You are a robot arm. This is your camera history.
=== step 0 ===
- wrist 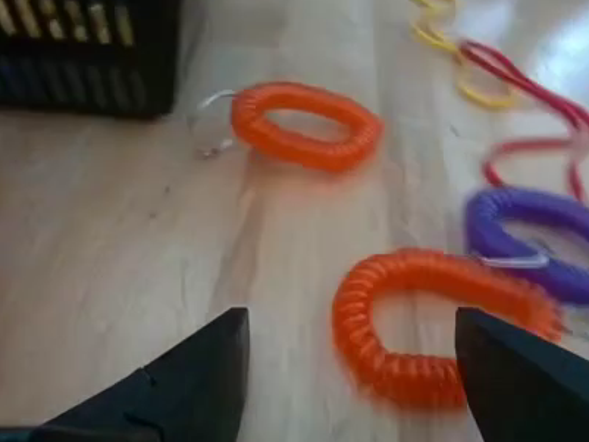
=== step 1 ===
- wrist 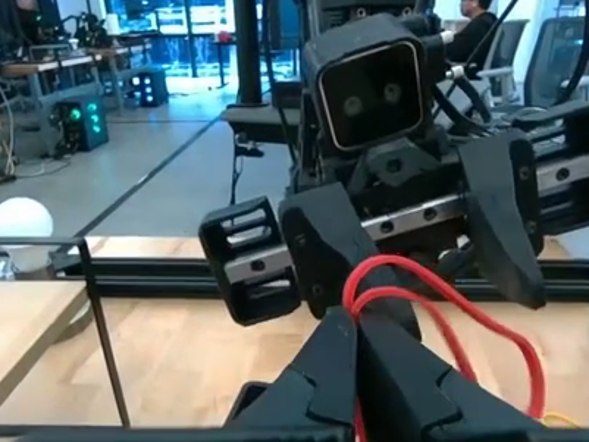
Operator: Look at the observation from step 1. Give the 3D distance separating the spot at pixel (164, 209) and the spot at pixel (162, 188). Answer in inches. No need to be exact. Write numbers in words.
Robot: Seventeen inches.
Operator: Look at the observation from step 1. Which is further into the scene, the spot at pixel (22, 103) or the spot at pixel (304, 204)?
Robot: The spot at pixel (22, 103).
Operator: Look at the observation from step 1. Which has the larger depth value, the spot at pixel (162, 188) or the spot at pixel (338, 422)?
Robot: The spot at pixel (162, 188).
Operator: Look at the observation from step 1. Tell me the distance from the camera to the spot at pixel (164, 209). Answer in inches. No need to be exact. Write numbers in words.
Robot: One hundred twenty-seven inches.
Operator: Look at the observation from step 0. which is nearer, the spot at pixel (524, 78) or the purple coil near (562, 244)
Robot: The purple coil near (562, 244).
